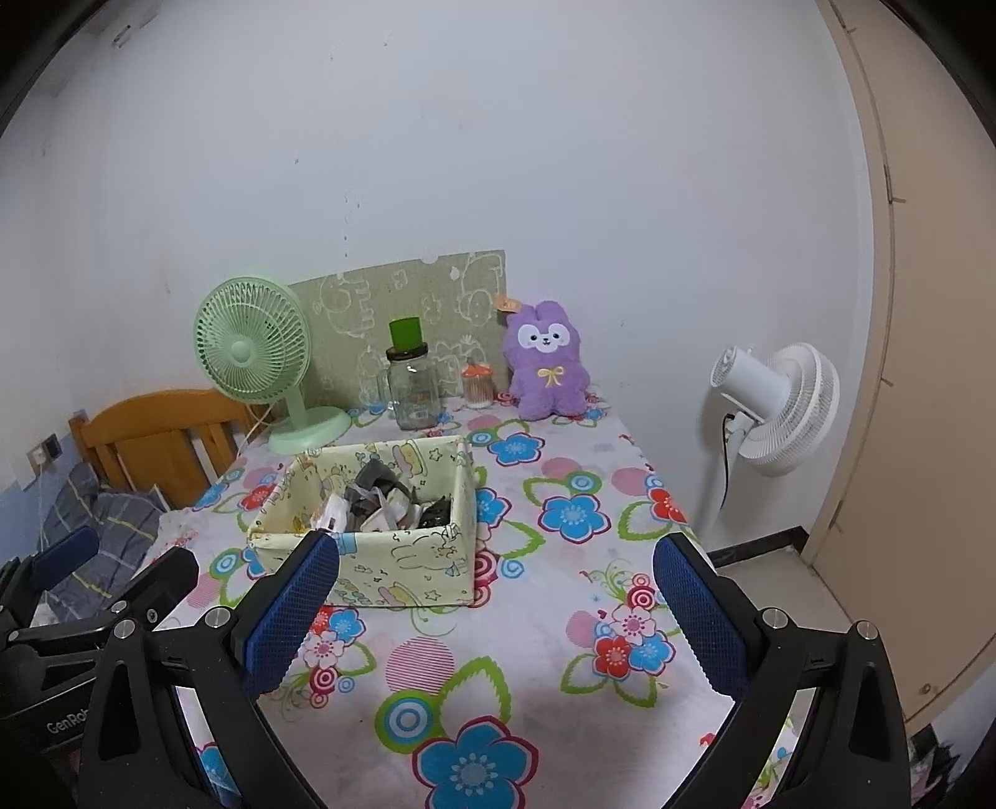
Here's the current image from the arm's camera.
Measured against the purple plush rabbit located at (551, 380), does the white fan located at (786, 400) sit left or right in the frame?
right
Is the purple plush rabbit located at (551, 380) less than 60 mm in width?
nope
